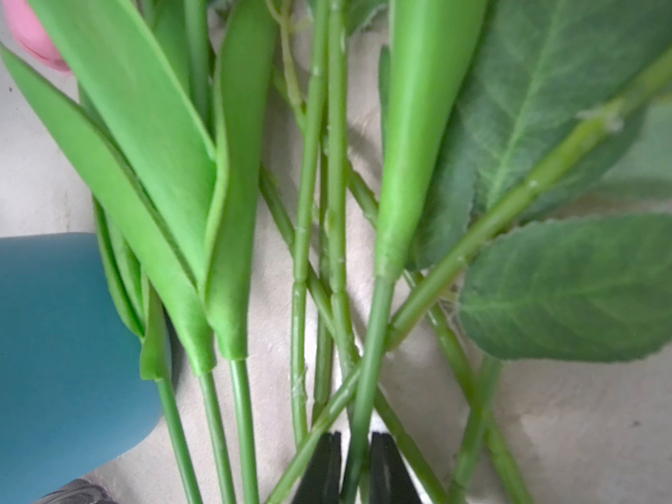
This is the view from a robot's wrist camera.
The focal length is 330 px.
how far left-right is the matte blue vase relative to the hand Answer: 0.104m to the left
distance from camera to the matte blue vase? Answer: approximately 0.103m
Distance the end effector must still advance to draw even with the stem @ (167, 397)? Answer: approximately 0.033m
